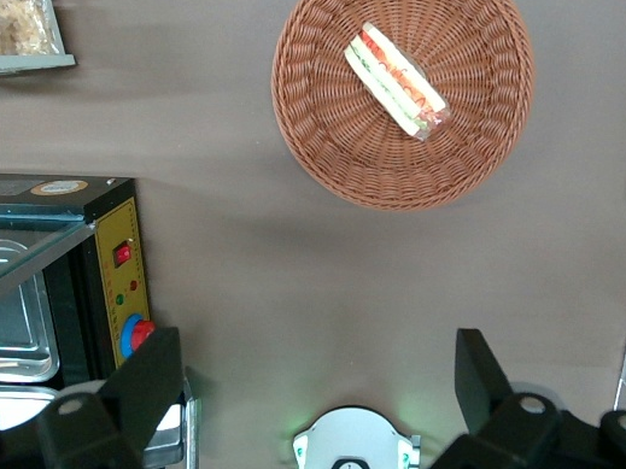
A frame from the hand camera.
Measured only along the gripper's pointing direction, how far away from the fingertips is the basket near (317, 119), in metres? Close to 0.436 m.
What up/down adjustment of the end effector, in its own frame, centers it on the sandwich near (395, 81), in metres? It's 0.105 m up in the gripper's frame.
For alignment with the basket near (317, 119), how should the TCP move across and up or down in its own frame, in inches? Move 1.3 in left and 2.5 in up.
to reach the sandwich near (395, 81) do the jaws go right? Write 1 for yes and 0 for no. 1
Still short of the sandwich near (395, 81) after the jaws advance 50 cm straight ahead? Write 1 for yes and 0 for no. 0
